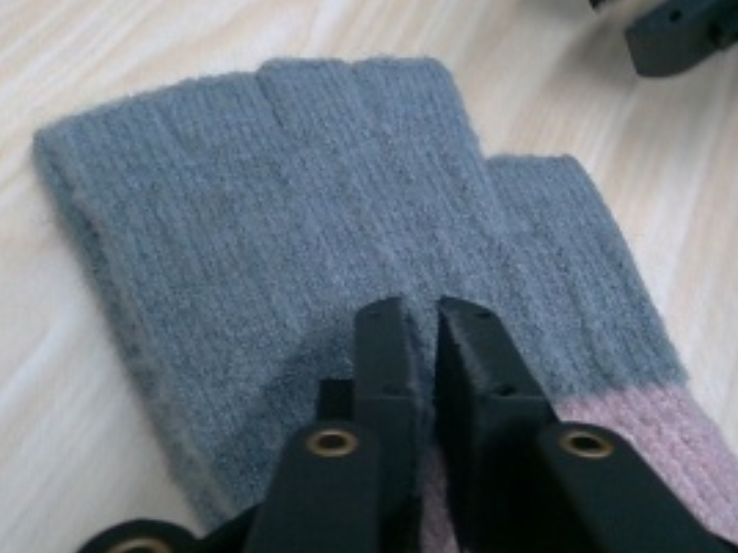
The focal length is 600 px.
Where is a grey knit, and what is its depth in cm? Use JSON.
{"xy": [276, 193], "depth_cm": 13.2}
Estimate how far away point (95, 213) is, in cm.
12.6
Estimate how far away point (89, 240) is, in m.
0.131
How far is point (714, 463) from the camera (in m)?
0.123
